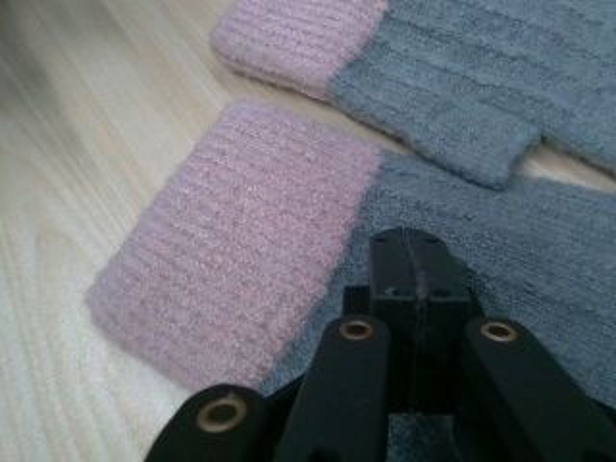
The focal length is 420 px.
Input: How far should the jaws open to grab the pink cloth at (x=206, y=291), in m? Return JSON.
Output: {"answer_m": 0.083}
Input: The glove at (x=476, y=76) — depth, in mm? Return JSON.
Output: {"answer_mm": 132}
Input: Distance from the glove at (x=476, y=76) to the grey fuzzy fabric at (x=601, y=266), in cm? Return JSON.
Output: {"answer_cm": 6.8}
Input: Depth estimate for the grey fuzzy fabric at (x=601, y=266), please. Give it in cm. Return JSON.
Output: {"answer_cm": 11.1}
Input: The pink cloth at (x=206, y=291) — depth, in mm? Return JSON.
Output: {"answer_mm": 115}
